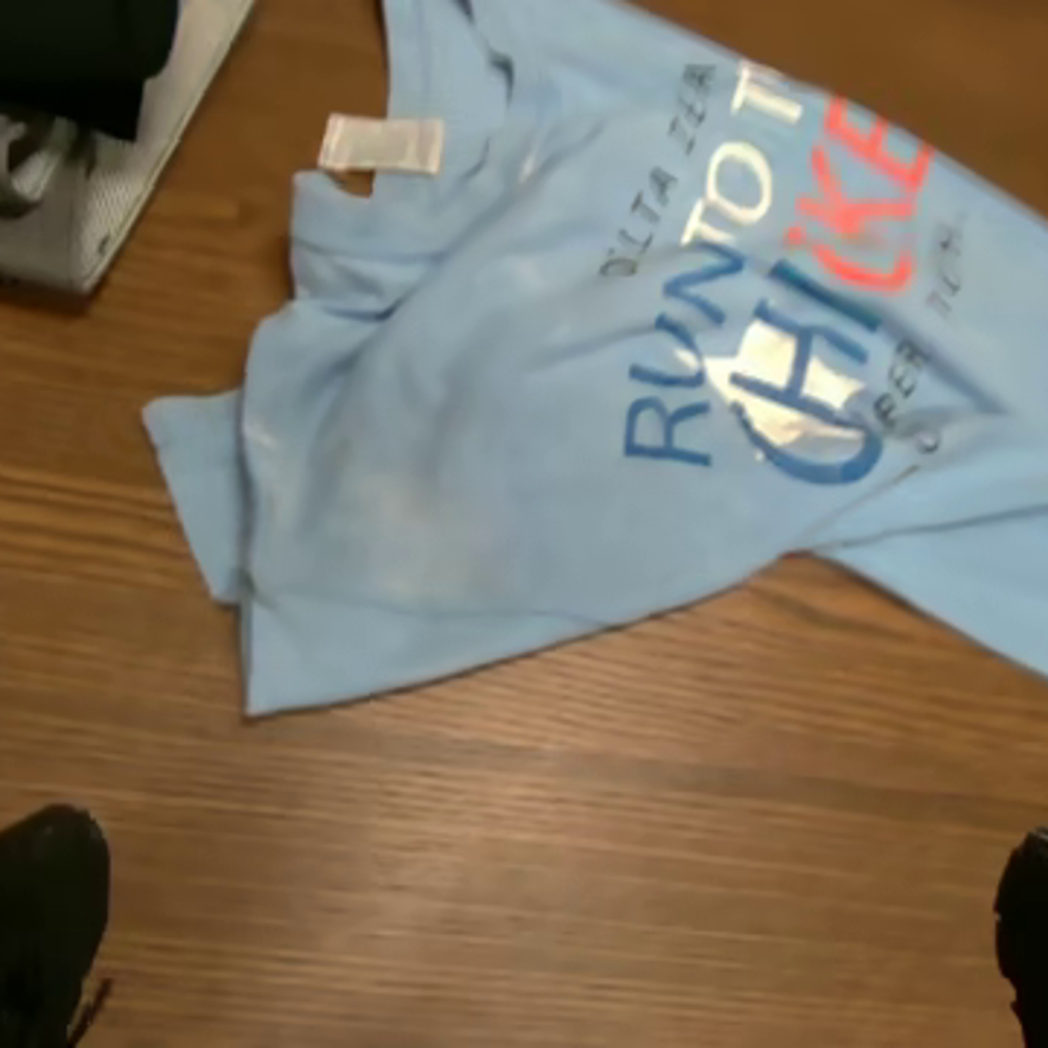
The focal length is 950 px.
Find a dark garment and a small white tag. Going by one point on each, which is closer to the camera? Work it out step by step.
Dark garment: pixel (53, 56), depth ≈ 28.1 cm
Small white tag: pixel (365, 144), depth ≈ 38.0 cm
Compare the depths: 28.1 < 38.0
Answer: dark garment
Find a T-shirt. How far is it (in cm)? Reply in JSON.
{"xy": [676, 347], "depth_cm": 36.3}
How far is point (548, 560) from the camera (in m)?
0.34
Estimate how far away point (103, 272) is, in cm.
33.4
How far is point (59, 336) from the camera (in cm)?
32.2
